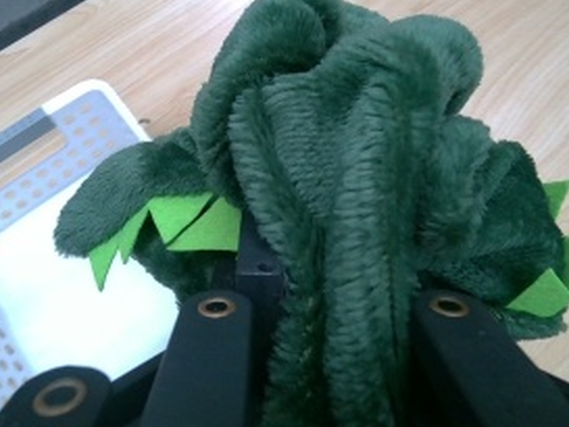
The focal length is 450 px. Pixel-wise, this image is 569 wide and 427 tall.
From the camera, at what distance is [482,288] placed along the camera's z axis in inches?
3.90

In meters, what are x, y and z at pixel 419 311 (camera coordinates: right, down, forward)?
(0.021, 0.015, 0.072)

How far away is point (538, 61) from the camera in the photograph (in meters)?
0.41

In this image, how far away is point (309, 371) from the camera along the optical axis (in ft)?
0.23

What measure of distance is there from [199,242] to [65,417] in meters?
0.05

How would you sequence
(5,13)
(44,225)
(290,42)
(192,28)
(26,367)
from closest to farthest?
(290,42), (26,367), (44,225), (192,28), (5,13)

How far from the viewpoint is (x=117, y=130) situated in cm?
35.4

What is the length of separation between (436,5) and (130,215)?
428 millimetres

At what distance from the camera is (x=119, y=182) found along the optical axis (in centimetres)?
10.1

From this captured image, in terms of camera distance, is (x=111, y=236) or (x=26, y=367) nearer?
(x=111, y=236)

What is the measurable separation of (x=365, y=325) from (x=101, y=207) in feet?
0.21

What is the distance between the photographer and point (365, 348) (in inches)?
2.62

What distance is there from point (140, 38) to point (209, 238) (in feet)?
1.31

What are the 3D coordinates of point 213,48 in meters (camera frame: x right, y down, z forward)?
(-0.067, -0.156, 0.423)

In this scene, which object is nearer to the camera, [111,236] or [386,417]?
[386,417]

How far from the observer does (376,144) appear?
70mm

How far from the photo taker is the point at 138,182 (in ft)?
0.33

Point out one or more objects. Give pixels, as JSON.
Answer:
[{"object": "plush", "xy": [361, 159]}]
